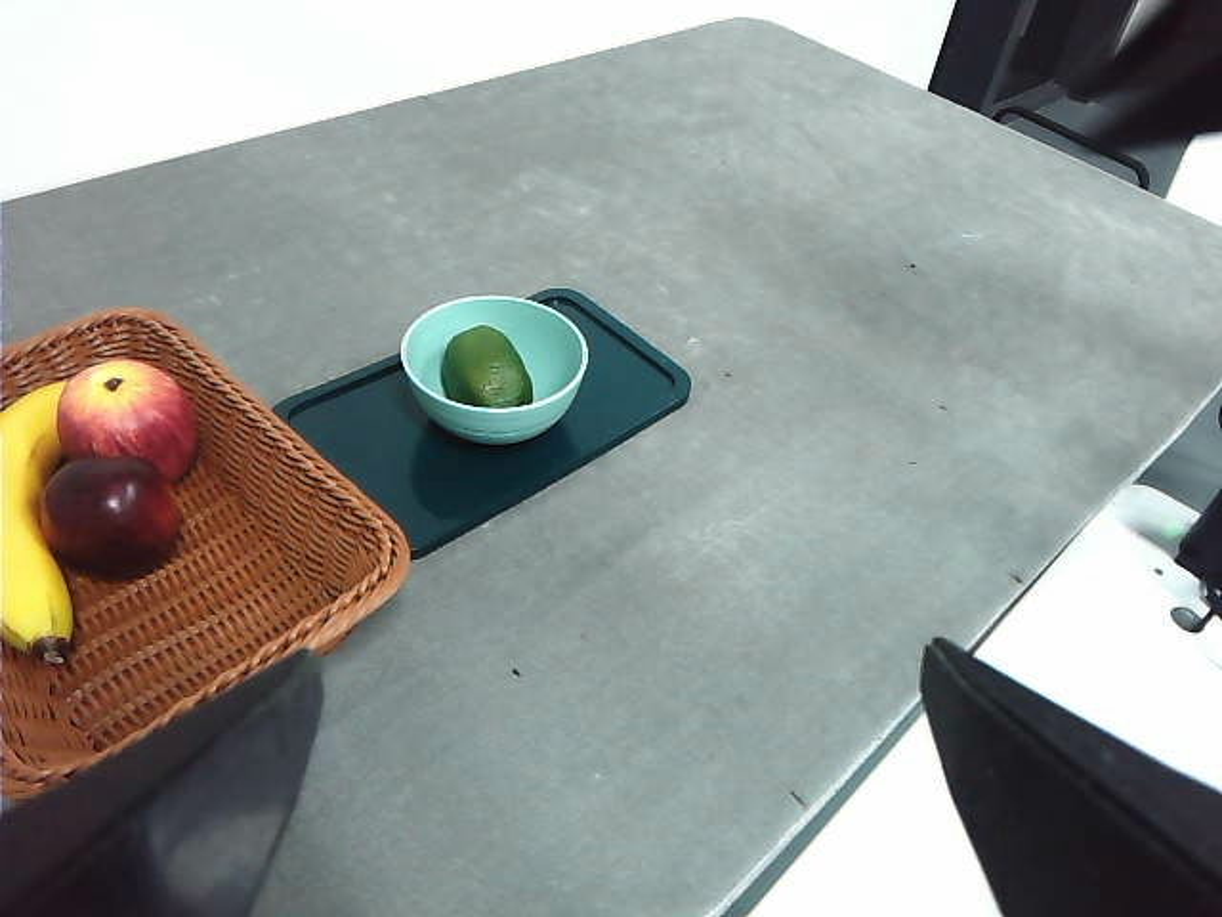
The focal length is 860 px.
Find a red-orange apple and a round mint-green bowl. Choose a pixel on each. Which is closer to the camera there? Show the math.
Red-orange apple: at (121, 405), depth ≈ 47.3 cm
Round mint-green bowl: at (548, 342), depth ≈ 61.3 cm
Compare the depths: 47.3 < 61.3
Answer: red-orange apple
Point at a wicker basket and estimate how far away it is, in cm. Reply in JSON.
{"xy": [287, 554], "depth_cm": 49.3}
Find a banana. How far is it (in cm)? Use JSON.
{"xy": [35, 602], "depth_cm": 41.7}
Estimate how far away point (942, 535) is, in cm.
57.1
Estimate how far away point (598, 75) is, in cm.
103.4
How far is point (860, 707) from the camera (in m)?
0.48
